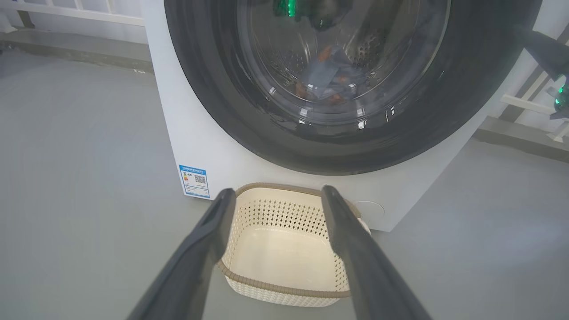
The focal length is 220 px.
<question>What distance separates pixel <267, 212> from the camera?</question>
<answer>Estimated at 53.2 cm.</answer>
<question>I'd like to know the distance between pixel <267, 212> and pixel <276, 262>.</question>
<answer>My estimate is 11.3 cm.</answer>
<question>Tell which is farther away: pixel <224, 168> or pixel <489, 209>.</question>
<answer>Pixel <489, 209> is further.</answer>
